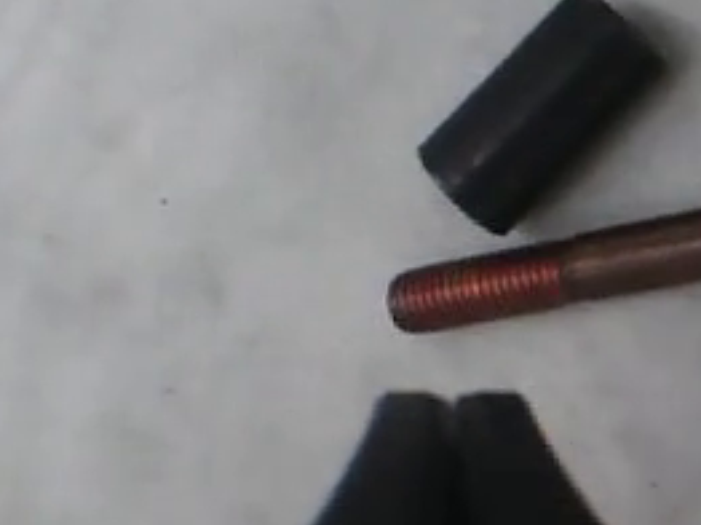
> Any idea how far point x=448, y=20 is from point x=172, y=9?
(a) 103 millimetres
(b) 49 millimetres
b
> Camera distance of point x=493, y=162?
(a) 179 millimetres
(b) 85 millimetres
a
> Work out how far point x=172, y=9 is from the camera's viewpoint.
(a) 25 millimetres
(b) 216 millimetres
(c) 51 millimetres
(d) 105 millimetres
b
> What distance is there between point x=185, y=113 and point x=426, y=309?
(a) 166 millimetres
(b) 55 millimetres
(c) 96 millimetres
b
